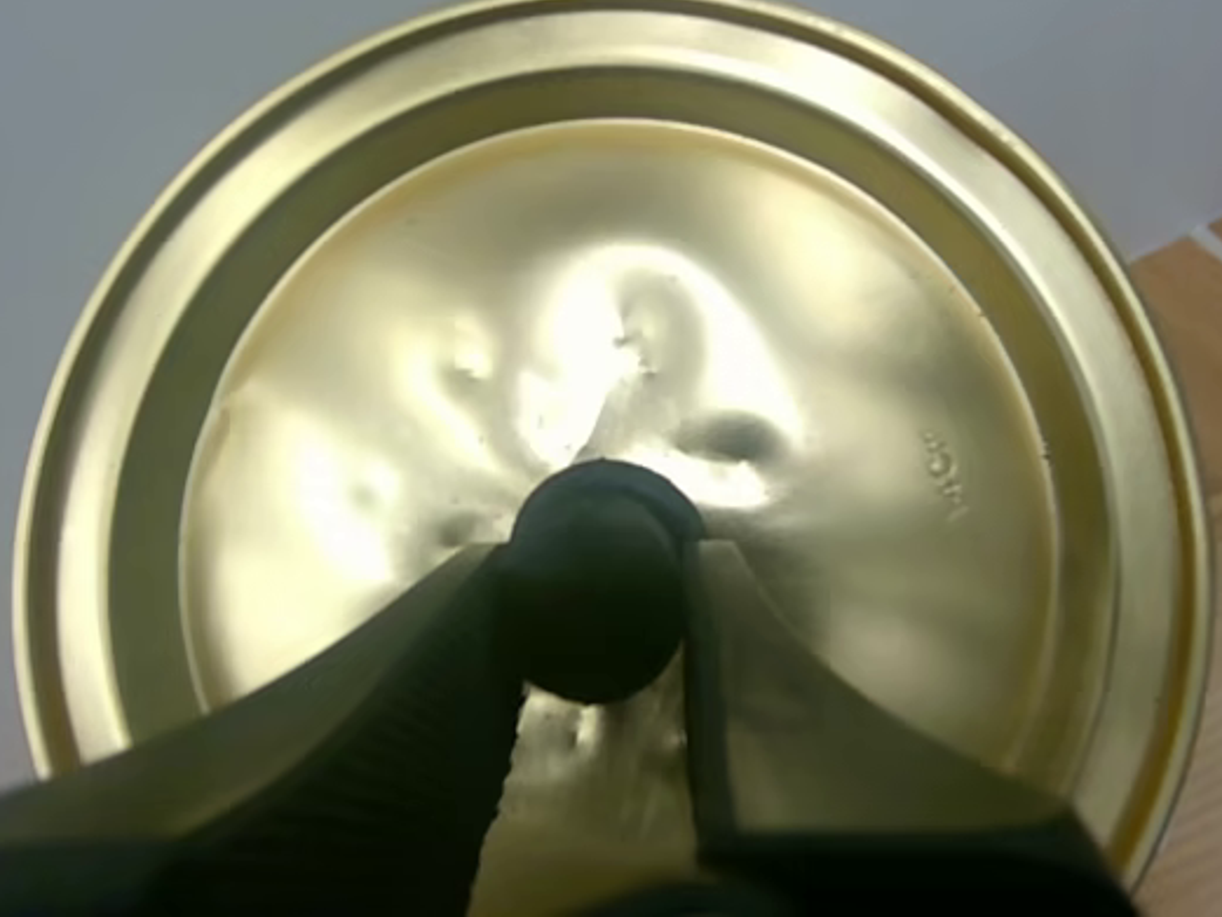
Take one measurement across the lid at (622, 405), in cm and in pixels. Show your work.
Real size ≈ 18.0 cm
Edges: (68, 349), (1193, 464)
Apparent size = √((1193 − 68)² + (464 − 349)²) = 1131 px
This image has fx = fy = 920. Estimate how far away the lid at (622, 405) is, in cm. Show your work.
Distance = focal length × real size ÷ apparent size = 920 × 18.0 ÷ 1131 = 14.6 cm
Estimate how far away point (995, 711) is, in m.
0.14
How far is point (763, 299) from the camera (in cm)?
15.5
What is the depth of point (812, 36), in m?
0.15
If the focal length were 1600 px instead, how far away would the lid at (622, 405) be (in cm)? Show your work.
Distance = focal length × real size ÷ apparent size = 1600 × 18.0 ÷ 1131 = 25.5 cm
